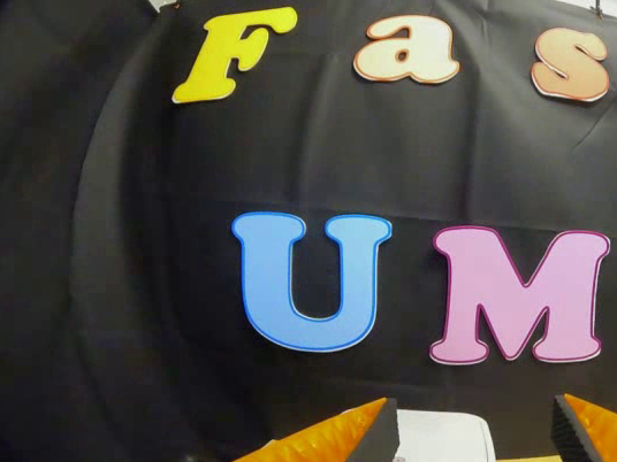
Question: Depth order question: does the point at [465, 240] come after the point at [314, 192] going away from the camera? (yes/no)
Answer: no

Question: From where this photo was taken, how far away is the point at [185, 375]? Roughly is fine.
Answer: The depth is 849 millimeters.

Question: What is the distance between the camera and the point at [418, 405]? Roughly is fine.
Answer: Looks like 659 millimeters.

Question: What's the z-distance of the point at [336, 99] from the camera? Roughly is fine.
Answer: About 794 millimeters from the camera.

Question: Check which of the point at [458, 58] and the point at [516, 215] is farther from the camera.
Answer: The point at [458, 58] is the farther one.

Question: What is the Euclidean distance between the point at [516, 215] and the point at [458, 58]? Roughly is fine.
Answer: Estimated: 447 millimeters.

